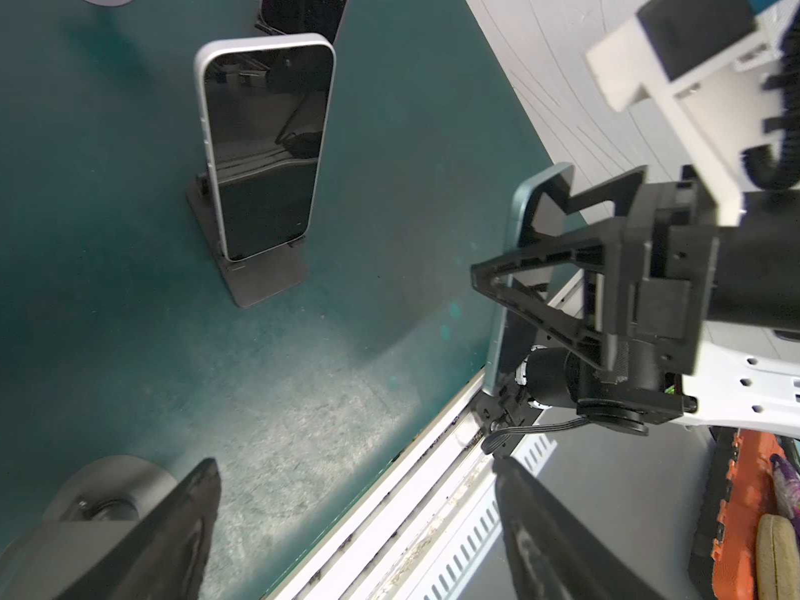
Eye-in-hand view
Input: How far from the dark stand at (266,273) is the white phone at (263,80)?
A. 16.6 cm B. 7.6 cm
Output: A. 16.6 cm
